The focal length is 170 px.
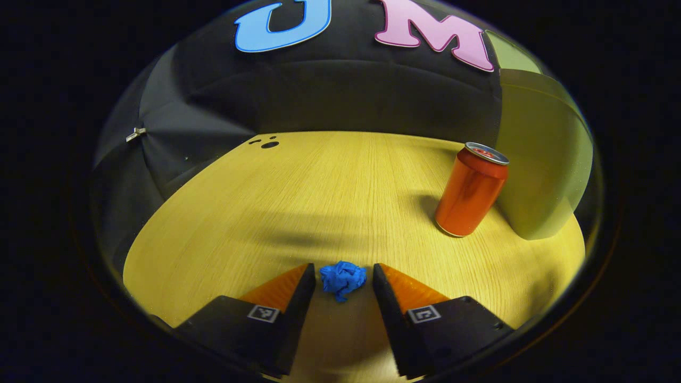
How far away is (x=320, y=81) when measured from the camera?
363 millimetres

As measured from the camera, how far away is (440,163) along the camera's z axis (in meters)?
0.335

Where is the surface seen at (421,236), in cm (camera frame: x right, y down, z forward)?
(9.3, 5.3, 17.6)

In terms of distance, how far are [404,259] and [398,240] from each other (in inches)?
1.10

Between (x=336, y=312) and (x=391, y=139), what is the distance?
0.478 metres

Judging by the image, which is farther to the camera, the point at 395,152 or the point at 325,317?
the point at 395,152

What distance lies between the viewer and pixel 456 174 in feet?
0.475

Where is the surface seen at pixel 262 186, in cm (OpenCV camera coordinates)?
(-13.4, -1.8, 26.7)

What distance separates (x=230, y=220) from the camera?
0.653 feet

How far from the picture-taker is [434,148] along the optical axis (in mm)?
408

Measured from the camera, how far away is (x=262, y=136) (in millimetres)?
533

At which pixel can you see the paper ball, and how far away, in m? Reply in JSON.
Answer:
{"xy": [342, 280], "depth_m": 0.119}

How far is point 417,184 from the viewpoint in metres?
0.265

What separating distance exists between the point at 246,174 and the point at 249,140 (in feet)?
1.015

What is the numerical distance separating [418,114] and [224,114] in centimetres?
64.7

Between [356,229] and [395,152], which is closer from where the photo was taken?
[356,229]

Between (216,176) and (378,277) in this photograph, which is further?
(216,176)

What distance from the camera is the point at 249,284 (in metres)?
0.127
